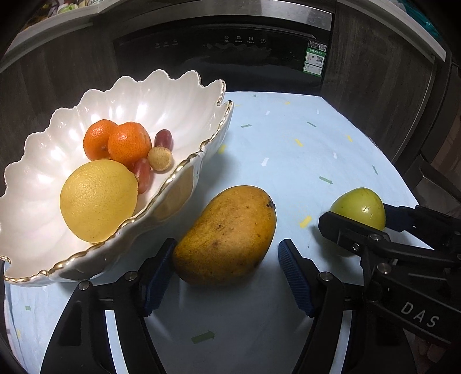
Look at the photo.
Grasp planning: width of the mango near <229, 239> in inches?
1.8
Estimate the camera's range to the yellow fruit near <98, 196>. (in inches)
3.3
